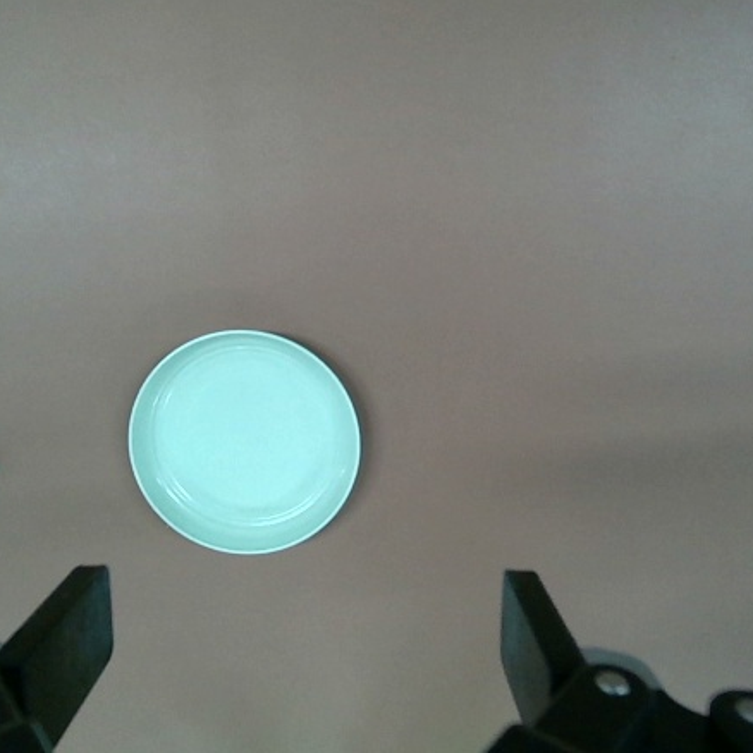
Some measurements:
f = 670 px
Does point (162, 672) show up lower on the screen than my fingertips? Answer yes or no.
Yes
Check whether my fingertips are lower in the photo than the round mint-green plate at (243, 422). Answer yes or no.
Yes
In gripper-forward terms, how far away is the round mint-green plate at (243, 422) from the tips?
416 millimeters
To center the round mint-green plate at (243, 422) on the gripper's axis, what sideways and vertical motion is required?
Left by 85 millimeters and down by 58 millimeters
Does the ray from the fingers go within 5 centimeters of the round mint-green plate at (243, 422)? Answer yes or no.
No
